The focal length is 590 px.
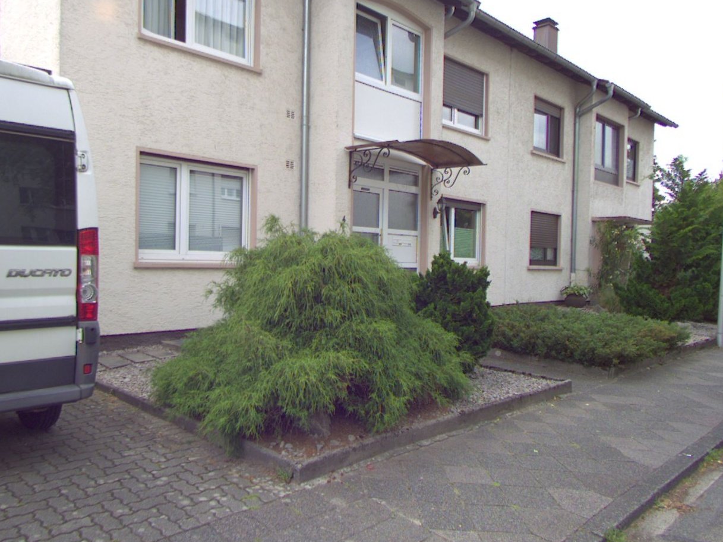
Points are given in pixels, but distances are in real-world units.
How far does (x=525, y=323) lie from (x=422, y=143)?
353 centimetres

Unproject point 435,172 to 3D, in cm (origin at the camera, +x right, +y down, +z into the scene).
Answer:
(126, -167, 1069)

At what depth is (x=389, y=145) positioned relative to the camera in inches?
382

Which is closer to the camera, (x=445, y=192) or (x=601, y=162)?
(x=445, y=192)

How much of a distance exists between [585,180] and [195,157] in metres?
12.4

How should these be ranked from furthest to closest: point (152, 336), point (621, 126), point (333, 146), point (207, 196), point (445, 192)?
point (621, 126), point (445, 192), point (333, 146), point (207, 196), point (152, 336)

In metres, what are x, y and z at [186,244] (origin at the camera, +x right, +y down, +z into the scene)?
(-2.36, -0.34, 7.73)

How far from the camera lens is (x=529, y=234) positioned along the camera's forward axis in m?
14.9

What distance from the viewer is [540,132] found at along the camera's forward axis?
16.1m

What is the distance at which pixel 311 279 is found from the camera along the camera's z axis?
4494mm

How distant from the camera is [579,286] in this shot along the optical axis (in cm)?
1622

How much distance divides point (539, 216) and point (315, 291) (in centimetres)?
1203

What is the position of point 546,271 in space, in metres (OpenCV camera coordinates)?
(4.60, 0.01, 15.78)

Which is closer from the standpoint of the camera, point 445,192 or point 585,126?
point 445,192

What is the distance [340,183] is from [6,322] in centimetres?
601

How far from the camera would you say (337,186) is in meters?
8.80

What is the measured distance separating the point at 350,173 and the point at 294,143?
0.97 m

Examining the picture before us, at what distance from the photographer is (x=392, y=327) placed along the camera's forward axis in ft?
16.2

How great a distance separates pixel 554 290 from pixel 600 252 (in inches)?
75.7

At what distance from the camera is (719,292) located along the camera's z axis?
41.7ft

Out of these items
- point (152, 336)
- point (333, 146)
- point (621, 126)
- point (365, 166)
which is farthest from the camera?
point (621, 126)

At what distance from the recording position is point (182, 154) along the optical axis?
750cm

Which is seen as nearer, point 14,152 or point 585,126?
point 14,152
